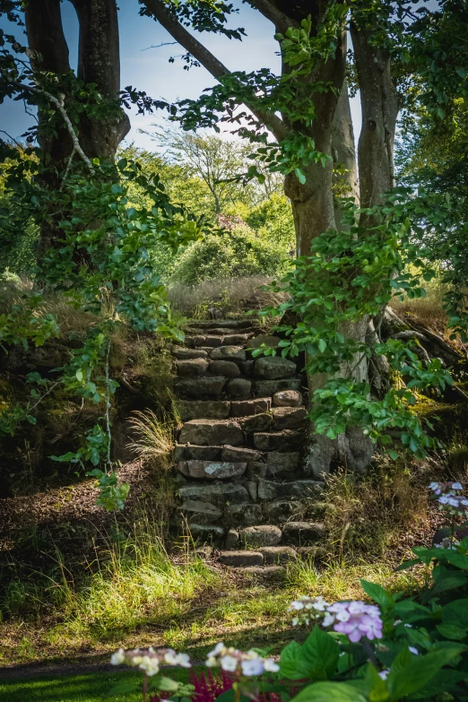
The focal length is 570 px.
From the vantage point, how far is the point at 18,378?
7.08m

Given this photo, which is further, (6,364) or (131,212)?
(6,364)

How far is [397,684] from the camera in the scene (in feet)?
3.28

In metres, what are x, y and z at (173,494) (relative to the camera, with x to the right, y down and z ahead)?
(-0.62, 1.48, 5.86)

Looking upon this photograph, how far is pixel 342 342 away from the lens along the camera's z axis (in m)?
3.58

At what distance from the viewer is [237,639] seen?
13.2ft

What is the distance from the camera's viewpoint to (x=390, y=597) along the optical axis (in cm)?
162

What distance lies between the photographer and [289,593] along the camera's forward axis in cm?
470

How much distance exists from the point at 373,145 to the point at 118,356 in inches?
154

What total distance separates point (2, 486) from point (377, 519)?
395cm

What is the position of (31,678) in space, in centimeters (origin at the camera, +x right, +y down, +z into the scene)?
(-129, 210, 364)

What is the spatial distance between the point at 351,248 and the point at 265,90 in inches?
54.2

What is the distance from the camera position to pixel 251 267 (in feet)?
36.3

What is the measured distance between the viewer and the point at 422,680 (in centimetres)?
98

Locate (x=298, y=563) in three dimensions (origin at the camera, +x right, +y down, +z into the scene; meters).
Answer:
(0.57, 1.89, 5.04)

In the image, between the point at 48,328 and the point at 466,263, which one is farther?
the point at 466,263

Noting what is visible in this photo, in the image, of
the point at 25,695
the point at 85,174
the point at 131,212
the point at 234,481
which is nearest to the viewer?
the point at 131,212

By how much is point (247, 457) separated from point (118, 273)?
12.4 feet

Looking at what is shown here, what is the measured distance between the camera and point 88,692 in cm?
325

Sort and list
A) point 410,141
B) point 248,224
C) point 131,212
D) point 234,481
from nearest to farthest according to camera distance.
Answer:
point 131,212, point 234,481, point 410,141, point 248,224

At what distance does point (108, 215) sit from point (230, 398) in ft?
14.5

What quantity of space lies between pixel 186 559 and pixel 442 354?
4.26 meters

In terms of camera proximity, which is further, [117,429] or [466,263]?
[117,429]
